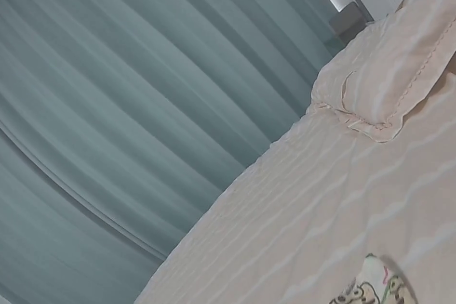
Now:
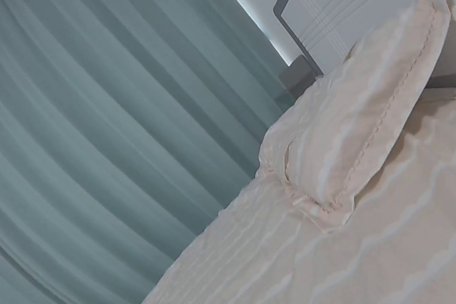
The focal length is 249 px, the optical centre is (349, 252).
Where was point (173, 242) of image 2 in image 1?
[223, 175]
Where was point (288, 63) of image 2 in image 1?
[339, 9]
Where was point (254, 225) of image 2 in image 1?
[310, 147]
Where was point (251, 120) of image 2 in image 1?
[300, 62]
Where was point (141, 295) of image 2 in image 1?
[190, 223]
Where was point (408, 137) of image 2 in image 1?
[450, 75]
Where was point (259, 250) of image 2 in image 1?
[317, 163]
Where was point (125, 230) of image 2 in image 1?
[178, 162]
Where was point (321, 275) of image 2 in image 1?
[374, 169]
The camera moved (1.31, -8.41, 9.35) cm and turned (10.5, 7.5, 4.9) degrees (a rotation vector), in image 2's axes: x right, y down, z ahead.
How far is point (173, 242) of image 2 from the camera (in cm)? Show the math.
Same point in image 1: (223, 175)
Lens distortion: too large to triangulate
Estimated depth ≈ 111.2 cm
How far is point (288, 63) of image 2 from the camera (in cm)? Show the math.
Same point in image 1: (339, 9)
Lens distortion: too large to triangulate
Estimated depth ≈ 103.7 cm
